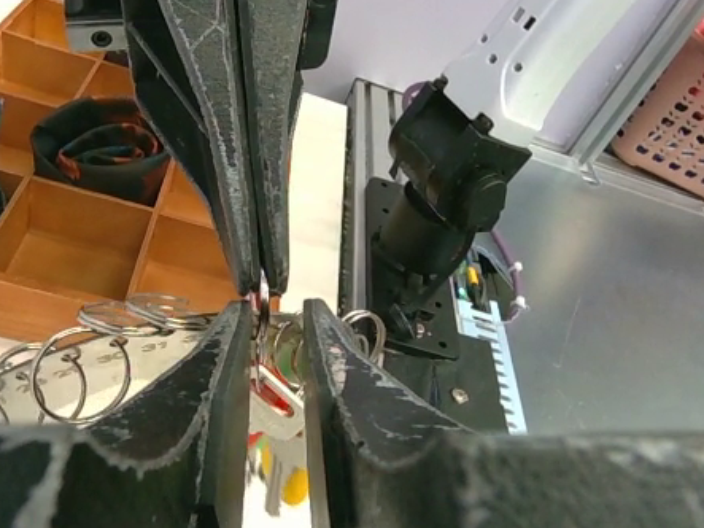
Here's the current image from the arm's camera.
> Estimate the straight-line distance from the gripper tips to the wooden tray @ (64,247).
12.1 inches
